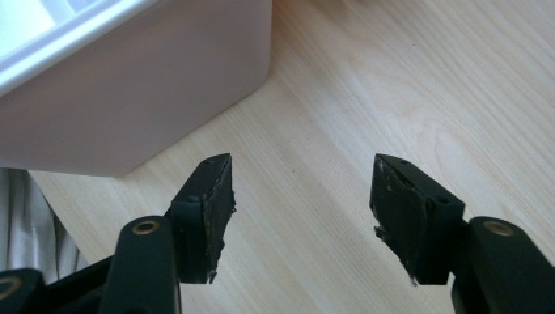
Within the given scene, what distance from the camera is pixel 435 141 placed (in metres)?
0.21

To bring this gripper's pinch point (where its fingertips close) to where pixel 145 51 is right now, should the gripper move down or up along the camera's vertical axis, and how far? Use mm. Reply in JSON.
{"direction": "up", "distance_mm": 44}

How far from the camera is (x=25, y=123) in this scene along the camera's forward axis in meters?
0.10

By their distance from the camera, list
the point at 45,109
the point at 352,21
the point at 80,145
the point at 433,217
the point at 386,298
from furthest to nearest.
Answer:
the point at 352,21, the point at 386,298, the point at 80,145, the point at 45,109, the point at 433,217

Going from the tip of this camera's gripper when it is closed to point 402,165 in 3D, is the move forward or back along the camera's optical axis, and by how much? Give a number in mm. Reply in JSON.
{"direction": "back", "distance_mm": 21}

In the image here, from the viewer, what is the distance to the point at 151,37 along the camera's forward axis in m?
0.10

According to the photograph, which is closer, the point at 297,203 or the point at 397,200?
the point at 397,200

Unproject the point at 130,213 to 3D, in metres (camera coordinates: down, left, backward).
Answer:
(0.040, 0.103, -0.198)

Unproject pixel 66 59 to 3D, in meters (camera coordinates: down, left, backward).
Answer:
(-0.029, 0.062, -0.083)

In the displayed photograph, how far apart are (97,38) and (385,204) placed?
10.2cm

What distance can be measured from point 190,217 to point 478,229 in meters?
0.07

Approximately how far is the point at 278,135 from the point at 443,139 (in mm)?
123

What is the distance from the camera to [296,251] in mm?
197

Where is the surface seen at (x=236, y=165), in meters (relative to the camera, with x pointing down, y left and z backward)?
(0.006, 0.029, -0.205)

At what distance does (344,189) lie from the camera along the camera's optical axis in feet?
0.67

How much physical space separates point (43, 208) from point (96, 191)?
0.299 ft

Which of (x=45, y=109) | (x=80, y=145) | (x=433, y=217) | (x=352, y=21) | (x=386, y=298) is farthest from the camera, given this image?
(x=352, y=21)

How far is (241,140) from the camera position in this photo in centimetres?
20.8

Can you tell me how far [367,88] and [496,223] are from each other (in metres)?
0.16

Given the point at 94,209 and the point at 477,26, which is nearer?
the point at 94,209

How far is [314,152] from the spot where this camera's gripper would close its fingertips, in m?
0.10

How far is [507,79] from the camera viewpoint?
22.0 centimetres

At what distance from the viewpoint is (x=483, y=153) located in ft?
0.69

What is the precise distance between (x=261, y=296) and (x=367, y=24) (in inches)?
8.60

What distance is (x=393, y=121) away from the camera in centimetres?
21.3

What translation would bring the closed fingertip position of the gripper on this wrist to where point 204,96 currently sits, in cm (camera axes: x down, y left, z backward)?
(-4.2, 5.1, -5.3)
